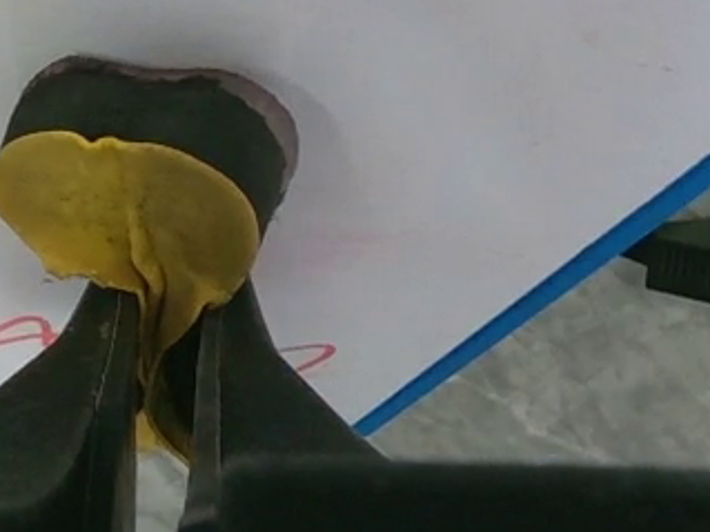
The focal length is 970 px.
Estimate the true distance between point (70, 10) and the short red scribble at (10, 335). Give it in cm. 8.5 cm
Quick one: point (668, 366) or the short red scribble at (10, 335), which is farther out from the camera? point (668, 366)
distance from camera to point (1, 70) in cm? 12.3 cm
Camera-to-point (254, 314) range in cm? 12.0 cm
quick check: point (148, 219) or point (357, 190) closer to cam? point (148, 219)
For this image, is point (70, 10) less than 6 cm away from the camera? no
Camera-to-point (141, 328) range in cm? 11.5 cm
